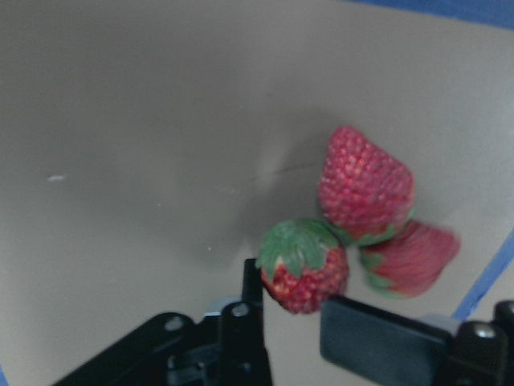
What gripper opening do I need for the strawberry at column 302, row 259 (mm)?
29 millimeters
I'd like the distance from the camera to the strawberry at column 302, row 259. (in mm)
124 millimeters
